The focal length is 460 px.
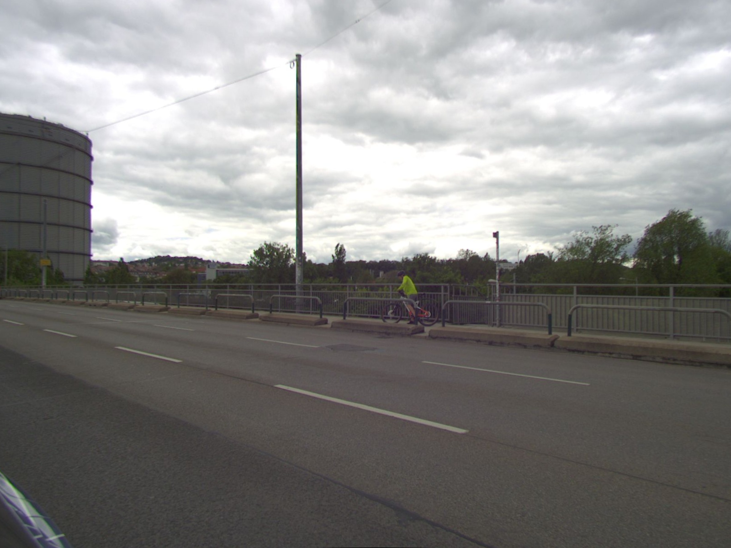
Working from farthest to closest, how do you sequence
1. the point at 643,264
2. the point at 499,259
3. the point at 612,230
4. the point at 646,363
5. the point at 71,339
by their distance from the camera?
the point at 643,264 > the point at 612,230 > the point at 499,259 > the point at 71,339 > the point at 646,363

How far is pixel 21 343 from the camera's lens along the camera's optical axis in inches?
433

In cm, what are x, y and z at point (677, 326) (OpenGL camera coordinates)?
(755, -123, -1079)

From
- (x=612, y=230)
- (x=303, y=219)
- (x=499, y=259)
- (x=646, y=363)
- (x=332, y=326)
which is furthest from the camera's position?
(x=612, y=230)

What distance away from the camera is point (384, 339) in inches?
482

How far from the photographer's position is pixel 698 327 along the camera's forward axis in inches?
414

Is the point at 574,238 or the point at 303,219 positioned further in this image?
the point at 574,238

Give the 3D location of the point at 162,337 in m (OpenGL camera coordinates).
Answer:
(-5.41, -1.66, -12.39)

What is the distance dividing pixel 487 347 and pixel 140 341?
8414mm

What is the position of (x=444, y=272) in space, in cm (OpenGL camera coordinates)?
(599, 12, -3433)

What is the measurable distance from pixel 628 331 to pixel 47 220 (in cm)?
5900

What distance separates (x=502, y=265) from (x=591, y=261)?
43.2 metres

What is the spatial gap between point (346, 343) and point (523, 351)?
13.5ft

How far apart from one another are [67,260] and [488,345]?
55.8m

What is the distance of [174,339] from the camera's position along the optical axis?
38.6ft

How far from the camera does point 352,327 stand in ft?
46.1

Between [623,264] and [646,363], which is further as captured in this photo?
[623,264]

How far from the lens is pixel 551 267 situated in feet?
168

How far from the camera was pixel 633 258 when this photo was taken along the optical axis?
5646cm

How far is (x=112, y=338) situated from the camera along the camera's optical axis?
11910mm

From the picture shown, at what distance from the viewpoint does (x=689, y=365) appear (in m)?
8.17

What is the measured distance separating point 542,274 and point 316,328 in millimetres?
44435

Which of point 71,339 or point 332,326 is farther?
point 332,326
